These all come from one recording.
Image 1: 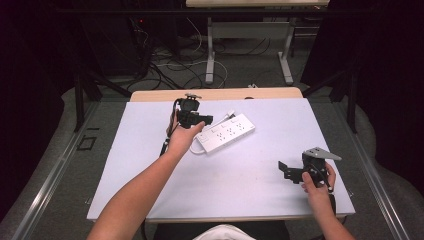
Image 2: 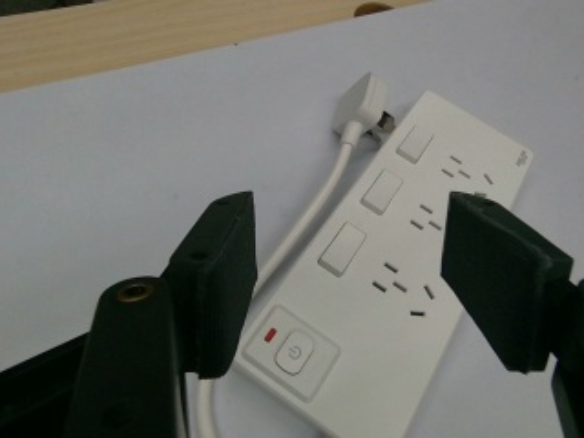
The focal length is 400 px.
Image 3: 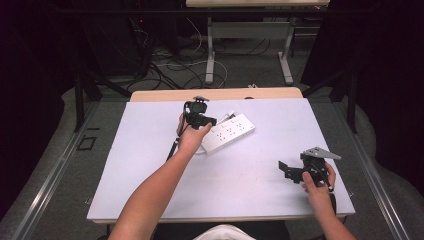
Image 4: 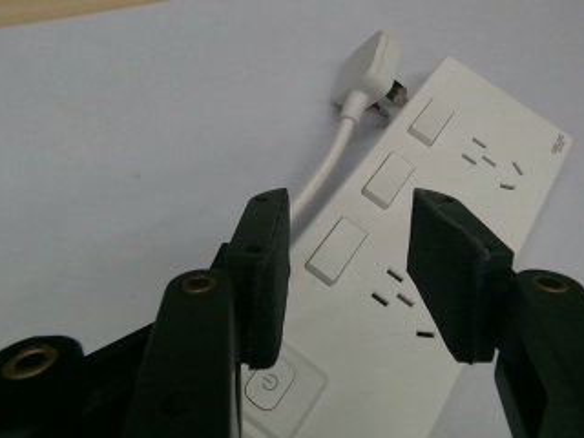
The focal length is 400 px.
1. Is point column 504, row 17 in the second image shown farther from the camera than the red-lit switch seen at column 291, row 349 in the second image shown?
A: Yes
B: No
A: Yes
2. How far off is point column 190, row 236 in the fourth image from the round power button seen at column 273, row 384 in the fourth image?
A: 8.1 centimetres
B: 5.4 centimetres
A: 8.1 centimetres
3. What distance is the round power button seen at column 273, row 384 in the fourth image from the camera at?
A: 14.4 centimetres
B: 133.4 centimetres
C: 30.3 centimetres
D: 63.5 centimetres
A: 14.4 centimetres
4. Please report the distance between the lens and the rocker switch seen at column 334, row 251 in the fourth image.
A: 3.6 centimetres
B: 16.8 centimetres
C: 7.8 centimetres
B: 16.8 centimetres
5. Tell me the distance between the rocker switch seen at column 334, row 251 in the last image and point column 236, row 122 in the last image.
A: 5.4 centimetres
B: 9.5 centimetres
B: 9.5 centimetres
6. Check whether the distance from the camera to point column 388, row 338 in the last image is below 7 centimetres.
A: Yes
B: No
B: No
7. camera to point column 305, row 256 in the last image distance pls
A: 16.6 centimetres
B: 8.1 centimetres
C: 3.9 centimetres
A: 16.6 centimetres
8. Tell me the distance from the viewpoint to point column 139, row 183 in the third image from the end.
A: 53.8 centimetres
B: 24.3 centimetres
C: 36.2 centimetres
B: 24.3 centimetres
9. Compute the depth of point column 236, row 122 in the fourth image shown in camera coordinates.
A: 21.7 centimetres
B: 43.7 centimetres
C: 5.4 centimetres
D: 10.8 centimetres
A: 21.7 centimetres
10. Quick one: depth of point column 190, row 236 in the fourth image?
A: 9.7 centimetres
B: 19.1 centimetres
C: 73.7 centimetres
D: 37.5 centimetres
B: 19.1 centimetres
